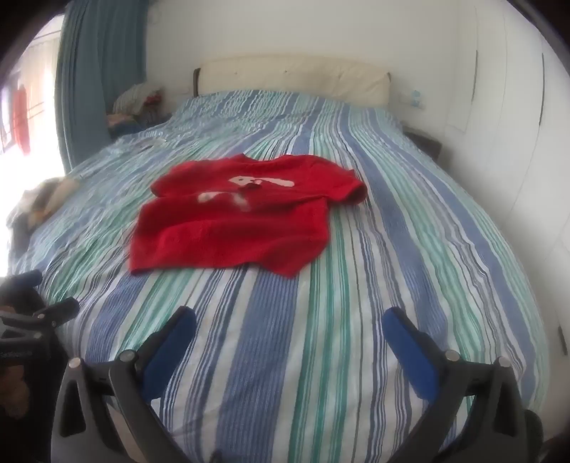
distant one of the spot at (278,316), the spot at (285,106): the spot at (285,106)
the spot at (424,160) z distance from camera: 26 inches
the spot at (285,433) distance from the spot at (424,160): 35 inches
the spot at (157,200) depth (from camera): 14 inches
camera range to the spot at (201,374): 7 inches
the spot at (285,433) depth estimate: 6 inches
the spot at (298,394) camera distance: 7 inches
